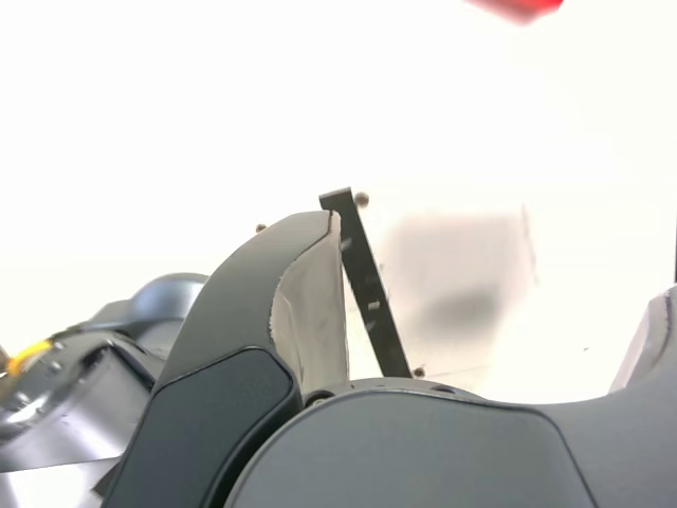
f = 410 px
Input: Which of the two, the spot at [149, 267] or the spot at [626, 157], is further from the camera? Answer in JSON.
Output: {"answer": "spot at [149, 267]"}
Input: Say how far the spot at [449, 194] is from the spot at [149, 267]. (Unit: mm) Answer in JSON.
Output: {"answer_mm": 200}
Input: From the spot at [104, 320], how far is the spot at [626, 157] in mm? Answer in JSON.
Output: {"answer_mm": 335}
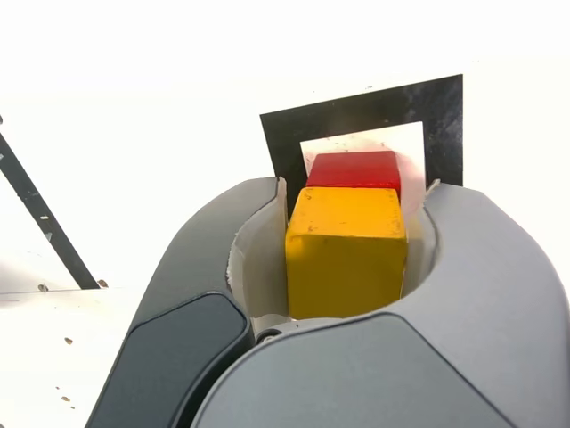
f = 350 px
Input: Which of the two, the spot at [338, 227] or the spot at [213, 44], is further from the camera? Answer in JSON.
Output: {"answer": "spot at [213, 44]"}
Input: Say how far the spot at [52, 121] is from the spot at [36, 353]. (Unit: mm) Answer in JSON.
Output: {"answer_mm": 272}
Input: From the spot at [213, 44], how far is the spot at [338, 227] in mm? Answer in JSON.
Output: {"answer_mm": 115}
